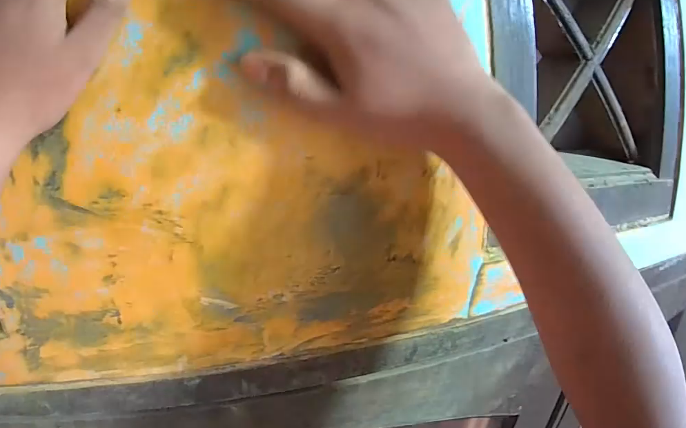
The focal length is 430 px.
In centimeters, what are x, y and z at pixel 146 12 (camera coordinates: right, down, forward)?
(-9.7, -11.3, 19.2)

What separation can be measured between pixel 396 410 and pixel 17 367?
1.074 feet

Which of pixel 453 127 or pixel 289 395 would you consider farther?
pixel 289 395

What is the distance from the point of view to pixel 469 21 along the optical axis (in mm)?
249

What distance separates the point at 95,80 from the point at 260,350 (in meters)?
0.208

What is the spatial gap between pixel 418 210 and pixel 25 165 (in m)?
0.249

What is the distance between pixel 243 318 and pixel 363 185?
0.381 ft

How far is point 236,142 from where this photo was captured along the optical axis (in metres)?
0.232

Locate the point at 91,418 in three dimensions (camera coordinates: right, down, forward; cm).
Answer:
(-19.5, 16.3, 26.6)

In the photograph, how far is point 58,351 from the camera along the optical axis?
0.768 feet

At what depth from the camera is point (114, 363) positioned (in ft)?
0.820

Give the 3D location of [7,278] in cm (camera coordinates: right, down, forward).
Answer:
(-21.2, 3.8, 20.7)

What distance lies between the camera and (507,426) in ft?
1.454

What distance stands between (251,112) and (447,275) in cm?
18.2

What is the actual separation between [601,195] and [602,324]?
0.202 metres

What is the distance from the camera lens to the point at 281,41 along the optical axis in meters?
0.224

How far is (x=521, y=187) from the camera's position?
0.209 meters

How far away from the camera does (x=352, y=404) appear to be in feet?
1.131

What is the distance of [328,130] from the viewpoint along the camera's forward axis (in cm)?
24.5
